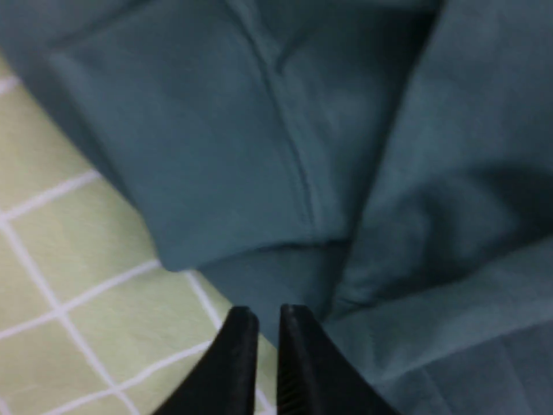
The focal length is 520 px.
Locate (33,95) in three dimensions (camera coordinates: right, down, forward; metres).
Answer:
(-0.079, -0.036, 0.167)

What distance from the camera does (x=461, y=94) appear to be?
165 mm

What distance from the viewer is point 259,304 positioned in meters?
0.189

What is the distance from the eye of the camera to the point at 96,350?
19.5 cm

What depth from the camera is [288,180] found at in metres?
0.175

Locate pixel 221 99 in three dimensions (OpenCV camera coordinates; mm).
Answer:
(-18, -35, 167)

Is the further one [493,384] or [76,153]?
[493,384]

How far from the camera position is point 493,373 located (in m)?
0.198

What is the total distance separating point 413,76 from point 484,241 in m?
0.063

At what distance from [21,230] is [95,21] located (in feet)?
0.250

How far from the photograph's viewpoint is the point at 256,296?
0.618ft

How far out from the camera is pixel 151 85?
0.166m

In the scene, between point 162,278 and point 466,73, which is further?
point 162,278

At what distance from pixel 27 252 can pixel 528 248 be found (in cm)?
17.4

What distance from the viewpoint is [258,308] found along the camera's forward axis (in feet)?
0.623

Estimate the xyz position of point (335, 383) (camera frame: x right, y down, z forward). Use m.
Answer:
(0.009, 0.028, 0.083)

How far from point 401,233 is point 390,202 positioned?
0.012m

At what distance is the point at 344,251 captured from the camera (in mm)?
185

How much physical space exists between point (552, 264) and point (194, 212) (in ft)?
0.397

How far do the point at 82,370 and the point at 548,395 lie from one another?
0.177 m

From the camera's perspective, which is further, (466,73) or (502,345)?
(502,345)
